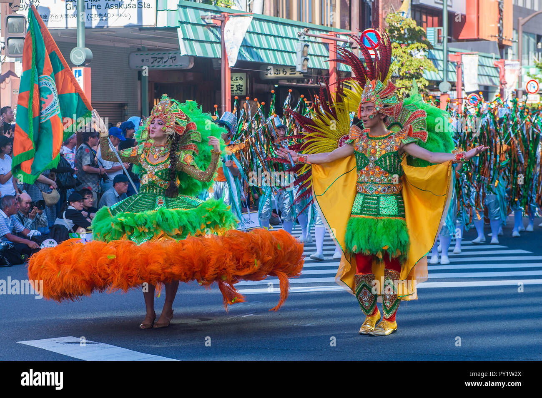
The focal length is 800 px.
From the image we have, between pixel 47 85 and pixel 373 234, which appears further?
pixel 47 85

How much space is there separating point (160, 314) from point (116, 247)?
122 centimetres

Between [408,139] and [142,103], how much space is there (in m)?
15.7

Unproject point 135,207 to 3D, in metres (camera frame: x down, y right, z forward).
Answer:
(0.07, -1.10, 6.47)

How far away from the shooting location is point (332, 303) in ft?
25.2

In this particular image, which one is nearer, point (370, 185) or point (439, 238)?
point (370, 185)

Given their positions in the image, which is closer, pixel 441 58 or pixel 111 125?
pixel 111 125

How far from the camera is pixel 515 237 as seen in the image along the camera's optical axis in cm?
1327

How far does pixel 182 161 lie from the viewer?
664 cm

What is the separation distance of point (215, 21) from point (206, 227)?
45.2 ft

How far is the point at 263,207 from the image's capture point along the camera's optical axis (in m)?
12.1

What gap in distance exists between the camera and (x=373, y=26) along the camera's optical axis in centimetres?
3127

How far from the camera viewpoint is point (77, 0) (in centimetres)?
1371

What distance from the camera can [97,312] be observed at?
7.23 m

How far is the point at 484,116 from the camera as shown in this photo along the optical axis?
1241 cm

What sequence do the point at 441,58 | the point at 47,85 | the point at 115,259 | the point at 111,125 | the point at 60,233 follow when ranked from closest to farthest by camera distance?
the point at 115,259 → the point at 47,85 → the point at 60,233 → the point at 111,125 → the point at 441,58

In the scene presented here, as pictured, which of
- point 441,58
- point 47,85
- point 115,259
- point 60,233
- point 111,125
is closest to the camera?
point 115,259

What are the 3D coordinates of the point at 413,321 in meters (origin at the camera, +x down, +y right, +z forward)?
(1.04, 1.21, 6.76)

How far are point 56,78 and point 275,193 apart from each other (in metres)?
4.59

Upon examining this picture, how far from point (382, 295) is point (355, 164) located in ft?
3.67

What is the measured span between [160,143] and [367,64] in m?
1.86

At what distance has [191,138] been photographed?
268 inches

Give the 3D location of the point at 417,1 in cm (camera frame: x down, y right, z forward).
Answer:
(-906, 671, 3659)
